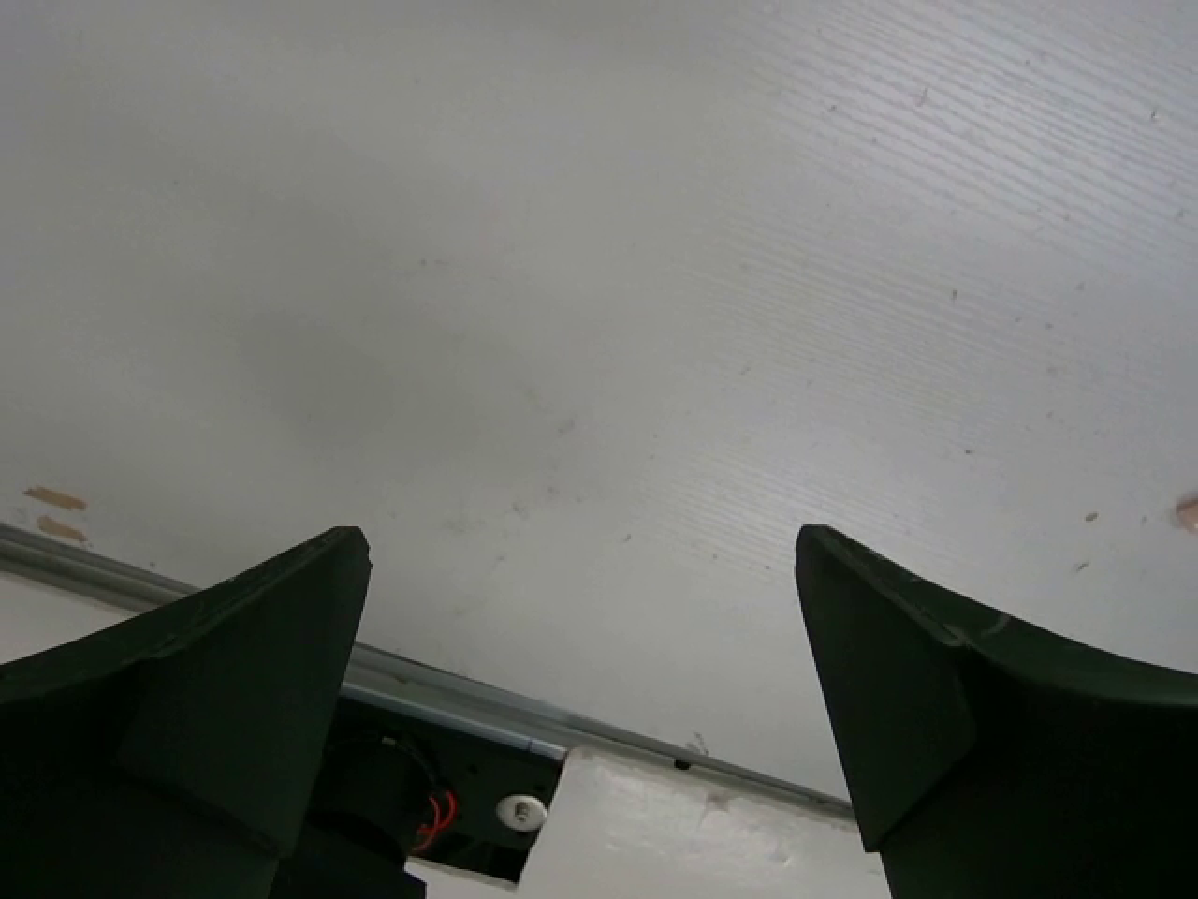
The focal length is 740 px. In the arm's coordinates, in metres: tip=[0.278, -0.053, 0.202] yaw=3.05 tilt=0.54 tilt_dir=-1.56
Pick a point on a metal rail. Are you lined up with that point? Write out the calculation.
Metal rail: pixel (394, 682)
Where the gripper would land: (618, 348)
Error right in the picture ≈ -0.127 m
Error up in the picture ≈ -0.192 m
Picture right, in the arm's axes = (cos(yaw), sin(yaw)) = (cos(3.05), sin(3.05)) = (-0.996, 0.091)
Picture up, in the arm's axes = (-sin(yaw), cos(yaw)) = (-0.091, -0.996)
Move = error right × picture right + error up × picture up = -0.127 × (-0.996, 0.091) + (-0.192) × (-0.091, -0.996) = (0.144, 0.180) m
Target = tip + move = (0.278, -0.053) + (0.144, 0.180) = (0.422, 0.127) m
Length of the move = √(0.144² + 0.180²) = 0.231 m
Lined up (within 0.02 m)? 0.231 ≥ 0.02, so no
